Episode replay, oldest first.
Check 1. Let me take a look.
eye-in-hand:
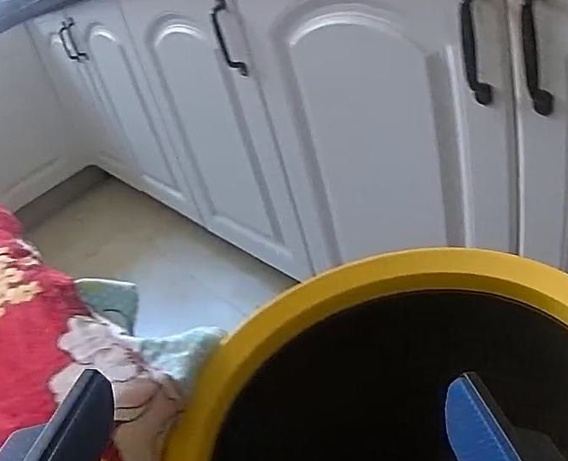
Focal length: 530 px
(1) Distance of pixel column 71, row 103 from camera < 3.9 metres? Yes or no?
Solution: Yes
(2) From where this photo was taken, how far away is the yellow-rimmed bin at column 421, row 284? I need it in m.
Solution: 0.335 metres
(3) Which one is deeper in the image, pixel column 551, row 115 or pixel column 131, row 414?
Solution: Pixel column 551, row 115
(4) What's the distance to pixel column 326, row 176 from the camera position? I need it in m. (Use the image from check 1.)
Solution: 0.740 metres
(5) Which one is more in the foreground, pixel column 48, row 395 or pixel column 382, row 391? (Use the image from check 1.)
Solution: Pixel column 48, row 395
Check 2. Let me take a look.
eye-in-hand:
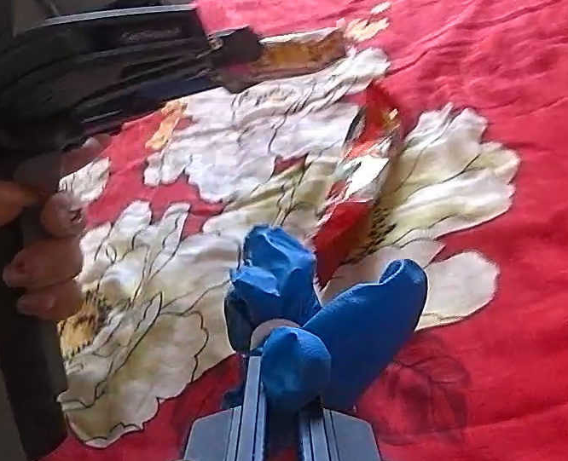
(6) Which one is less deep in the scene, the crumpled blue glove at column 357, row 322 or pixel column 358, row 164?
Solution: The crumpled blue glove at column 357, row 322
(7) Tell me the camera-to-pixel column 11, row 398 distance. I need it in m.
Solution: 0.157 metres
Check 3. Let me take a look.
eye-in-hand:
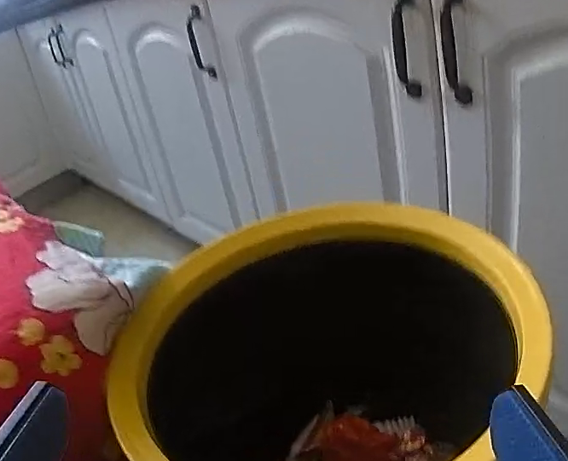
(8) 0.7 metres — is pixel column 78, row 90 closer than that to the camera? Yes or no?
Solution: No
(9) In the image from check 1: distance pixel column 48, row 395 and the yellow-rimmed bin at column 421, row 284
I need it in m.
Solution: 0.237 metres
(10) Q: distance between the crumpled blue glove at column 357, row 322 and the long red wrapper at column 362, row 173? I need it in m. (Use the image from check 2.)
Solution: 0.123 metres
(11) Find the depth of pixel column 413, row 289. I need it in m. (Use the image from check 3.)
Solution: 0.394 metres
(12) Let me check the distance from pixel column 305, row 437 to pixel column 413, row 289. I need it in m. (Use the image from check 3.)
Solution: 0.176 metres
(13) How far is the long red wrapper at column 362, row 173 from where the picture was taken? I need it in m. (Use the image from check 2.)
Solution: 0.234 metres
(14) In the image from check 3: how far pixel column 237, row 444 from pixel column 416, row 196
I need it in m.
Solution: 0.361 metres
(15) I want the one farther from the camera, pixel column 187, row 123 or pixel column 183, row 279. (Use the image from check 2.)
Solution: Pixel column 187, row 123
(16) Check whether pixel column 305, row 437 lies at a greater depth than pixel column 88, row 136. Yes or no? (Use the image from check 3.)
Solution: No
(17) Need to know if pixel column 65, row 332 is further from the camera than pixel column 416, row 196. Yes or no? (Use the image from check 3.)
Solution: No
